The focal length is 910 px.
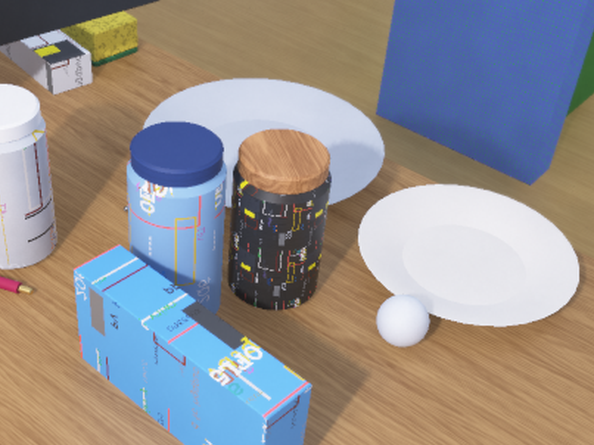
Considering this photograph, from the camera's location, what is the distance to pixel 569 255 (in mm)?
777

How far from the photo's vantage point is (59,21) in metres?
0.815

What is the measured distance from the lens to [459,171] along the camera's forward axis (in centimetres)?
256.4

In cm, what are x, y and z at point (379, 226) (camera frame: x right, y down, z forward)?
(7.1, 0.3, 79.2)

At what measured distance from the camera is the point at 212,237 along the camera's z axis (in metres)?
0.645

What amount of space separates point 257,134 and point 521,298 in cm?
25.5

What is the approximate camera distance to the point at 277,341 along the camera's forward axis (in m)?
0.691

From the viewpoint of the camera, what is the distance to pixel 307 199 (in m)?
0.652

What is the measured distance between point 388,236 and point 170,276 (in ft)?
0.725

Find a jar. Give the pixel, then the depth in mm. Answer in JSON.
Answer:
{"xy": [179, 207], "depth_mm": 611}

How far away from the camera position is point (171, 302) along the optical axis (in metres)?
0.589

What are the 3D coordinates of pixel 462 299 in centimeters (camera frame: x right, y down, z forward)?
(13.4, 6.3, 74.2)

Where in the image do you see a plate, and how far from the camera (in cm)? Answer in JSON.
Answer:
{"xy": [469, 254], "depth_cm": 79.0}

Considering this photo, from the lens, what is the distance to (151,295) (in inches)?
23.34
